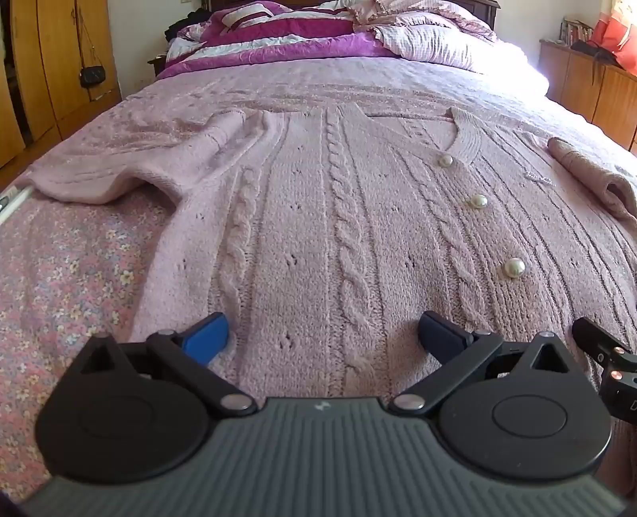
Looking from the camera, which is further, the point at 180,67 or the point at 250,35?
the point at 250,35

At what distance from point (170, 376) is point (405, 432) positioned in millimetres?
65

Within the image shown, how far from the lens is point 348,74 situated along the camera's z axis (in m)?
0.689

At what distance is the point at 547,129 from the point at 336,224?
0.592 m

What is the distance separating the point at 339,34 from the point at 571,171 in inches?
57.39

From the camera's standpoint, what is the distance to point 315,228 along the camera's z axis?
190 mm

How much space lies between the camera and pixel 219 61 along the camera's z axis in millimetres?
1059

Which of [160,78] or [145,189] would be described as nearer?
[145,189]

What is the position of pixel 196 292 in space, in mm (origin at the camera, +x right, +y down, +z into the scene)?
(-69, 26, 150)

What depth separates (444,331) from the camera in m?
0.105

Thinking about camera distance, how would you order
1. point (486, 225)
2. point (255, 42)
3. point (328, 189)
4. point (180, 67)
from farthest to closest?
point (255, 42)
point (180, 67)
point (328, 189)
point (486, 225)

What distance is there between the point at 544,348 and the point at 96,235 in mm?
292

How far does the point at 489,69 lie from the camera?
1.046 meters

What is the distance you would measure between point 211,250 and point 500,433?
0.171m

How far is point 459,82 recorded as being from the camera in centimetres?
74.3

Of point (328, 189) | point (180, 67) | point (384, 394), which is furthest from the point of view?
point (180, 67)

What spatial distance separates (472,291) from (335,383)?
0.303ft

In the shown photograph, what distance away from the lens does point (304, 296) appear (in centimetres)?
15.1

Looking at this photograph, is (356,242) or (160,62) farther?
(160,62)

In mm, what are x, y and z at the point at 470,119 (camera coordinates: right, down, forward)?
(210, -176, 357)

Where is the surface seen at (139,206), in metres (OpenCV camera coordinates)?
(-0.161, -0.032, 0.223)

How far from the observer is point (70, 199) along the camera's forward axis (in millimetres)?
240

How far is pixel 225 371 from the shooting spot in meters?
0.121
